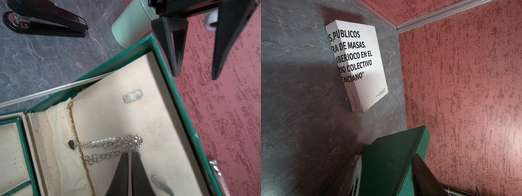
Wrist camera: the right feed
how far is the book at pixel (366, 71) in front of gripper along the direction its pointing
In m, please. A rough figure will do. About 0.26 m, forward only.
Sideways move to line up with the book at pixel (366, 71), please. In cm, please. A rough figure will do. About 6 cm to the left, I think.
